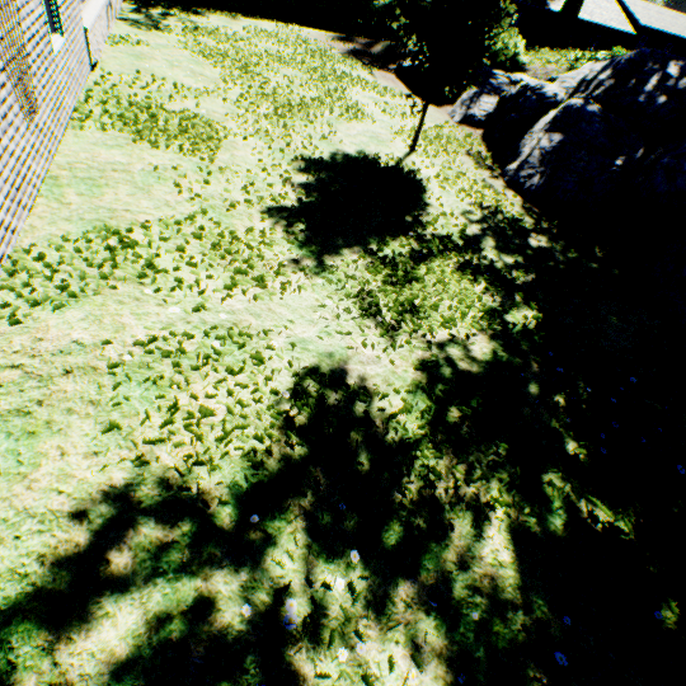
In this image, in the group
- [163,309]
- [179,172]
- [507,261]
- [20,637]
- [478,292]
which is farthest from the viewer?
[507,261]

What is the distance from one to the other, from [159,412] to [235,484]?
831 millimetres

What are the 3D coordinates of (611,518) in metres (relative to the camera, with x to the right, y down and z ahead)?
(2.51, 1.63, 3.89)

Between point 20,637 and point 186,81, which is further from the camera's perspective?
point 186,81

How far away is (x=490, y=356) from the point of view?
5.10m

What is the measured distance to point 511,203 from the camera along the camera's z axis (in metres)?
8.60

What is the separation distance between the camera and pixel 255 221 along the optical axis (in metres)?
5.92

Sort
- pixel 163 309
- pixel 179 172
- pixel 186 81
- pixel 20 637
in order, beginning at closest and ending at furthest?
pixel 20 637
pixel 163 309
pixel 179 172
pixel 186 81

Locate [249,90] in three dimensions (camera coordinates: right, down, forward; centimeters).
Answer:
(-243, -659, 1026)

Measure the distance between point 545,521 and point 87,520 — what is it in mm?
3646

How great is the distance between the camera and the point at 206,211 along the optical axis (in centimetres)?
544

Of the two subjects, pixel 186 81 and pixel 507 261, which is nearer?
pixel 507 261

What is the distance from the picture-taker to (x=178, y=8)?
14.8 metres

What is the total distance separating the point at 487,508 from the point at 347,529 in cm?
131

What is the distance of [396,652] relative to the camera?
282 centimetres

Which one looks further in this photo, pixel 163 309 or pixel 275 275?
pixel 275 275

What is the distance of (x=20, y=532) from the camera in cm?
256

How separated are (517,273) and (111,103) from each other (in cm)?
807

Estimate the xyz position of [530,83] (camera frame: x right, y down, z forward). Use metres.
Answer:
(4.97, -6.91, 10.43)

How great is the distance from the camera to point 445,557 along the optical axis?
332 centimetres

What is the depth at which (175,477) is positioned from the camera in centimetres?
307

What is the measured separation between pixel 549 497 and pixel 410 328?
90.1 inches

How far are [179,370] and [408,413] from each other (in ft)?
7.38
